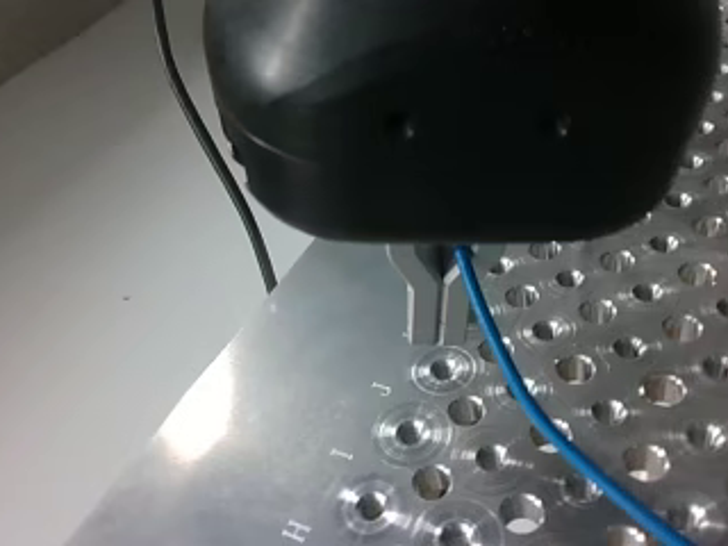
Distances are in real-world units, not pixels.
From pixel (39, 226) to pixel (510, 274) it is 156.3 centimetres.
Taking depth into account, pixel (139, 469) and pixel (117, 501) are 0.9 centimetres apart.
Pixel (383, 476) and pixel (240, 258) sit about 119.4 centimetres from each other.
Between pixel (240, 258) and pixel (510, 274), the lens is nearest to pixel (510, 274).
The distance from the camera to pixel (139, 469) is 16.7 centimetres.
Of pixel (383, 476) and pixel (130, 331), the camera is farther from pixel (130, 331).
